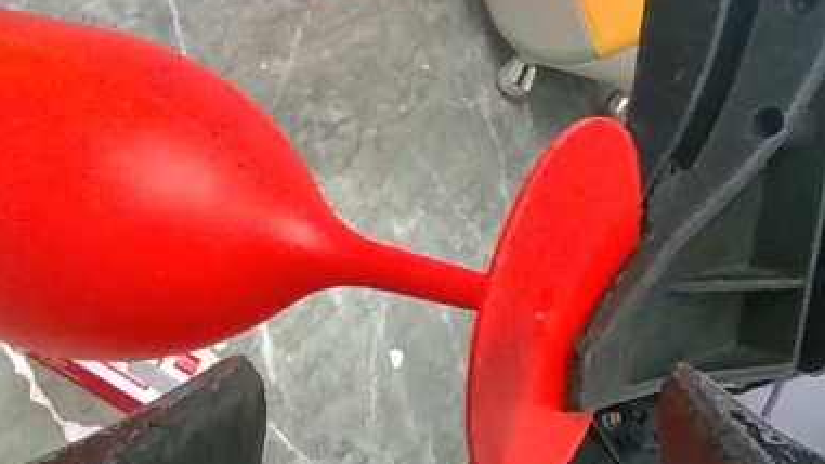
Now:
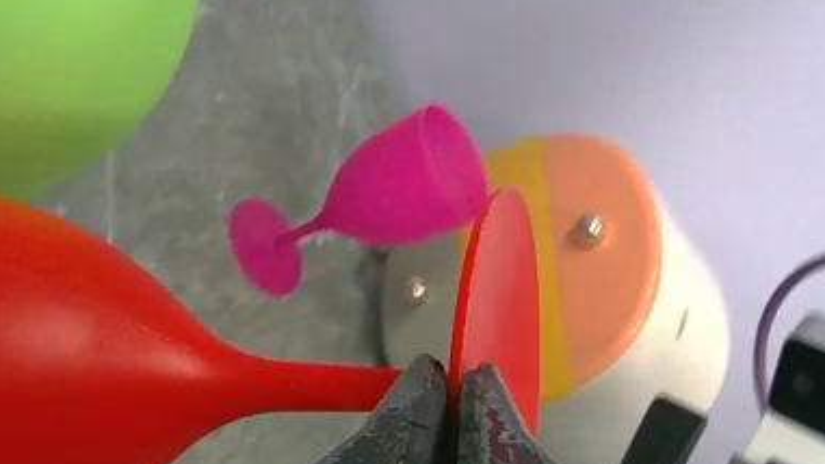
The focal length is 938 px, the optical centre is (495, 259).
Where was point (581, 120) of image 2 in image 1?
out of view
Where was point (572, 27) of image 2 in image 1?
out of view
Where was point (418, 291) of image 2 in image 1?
out of view
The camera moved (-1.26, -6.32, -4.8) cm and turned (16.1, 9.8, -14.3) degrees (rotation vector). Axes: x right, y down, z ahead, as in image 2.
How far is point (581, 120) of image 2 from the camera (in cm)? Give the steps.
Same point in image 1: out of view, so can't triangulate
Depth ≈ 91.5 cm
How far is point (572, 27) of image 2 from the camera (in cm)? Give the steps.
Same point in image 1: out of view, so can't triangulate
Depth ≈ 91.1 cm
